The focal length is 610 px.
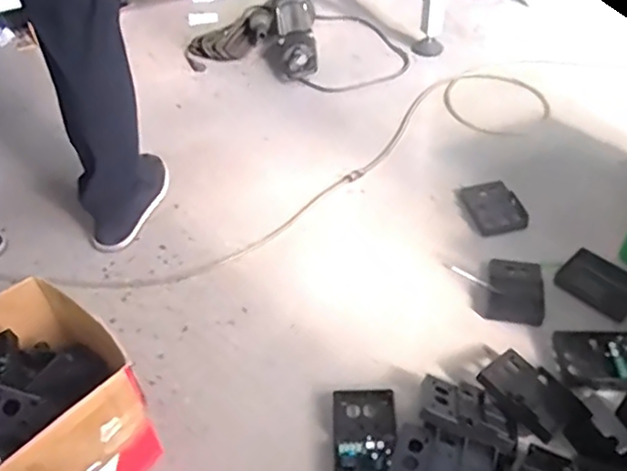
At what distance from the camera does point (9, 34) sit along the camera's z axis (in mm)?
1574

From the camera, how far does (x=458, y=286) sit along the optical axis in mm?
1020

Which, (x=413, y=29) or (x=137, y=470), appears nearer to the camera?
(x=137, y=470)

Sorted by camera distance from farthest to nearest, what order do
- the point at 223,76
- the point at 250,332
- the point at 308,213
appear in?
1. the point at 223,76
2. the point at 308,213
3. the point at 250,332

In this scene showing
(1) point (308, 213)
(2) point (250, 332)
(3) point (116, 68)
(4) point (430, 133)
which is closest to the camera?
(3) point (116, 68)

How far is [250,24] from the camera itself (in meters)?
1.479

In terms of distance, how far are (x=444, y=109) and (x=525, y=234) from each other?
0.369m

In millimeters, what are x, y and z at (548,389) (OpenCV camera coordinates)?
(324, 212, 843)

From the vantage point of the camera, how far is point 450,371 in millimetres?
893

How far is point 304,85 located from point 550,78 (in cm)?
54.8

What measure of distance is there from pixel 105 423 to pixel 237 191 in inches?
22.07

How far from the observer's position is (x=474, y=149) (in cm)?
124.0

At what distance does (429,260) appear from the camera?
1.065 meters

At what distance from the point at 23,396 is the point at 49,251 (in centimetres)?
43.9

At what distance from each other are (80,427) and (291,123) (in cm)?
79.1

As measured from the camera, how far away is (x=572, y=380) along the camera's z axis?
87.5 centimetres

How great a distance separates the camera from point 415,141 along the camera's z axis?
1267 mm

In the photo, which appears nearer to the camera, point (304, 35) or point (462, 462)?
point (462, 462)

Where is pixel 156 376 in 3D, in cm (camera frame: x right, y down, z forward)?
(-23.4, 21.1, 92.9)

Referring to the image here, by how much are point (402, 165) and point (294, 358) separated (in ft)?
1.573

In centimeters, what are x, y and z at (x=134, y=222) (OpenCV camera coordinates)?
(-32.3, -2.3, 111.4)

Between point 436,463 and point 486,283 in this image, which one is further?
point 486,283

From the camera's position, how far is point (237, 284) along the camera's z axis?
40.94 inches
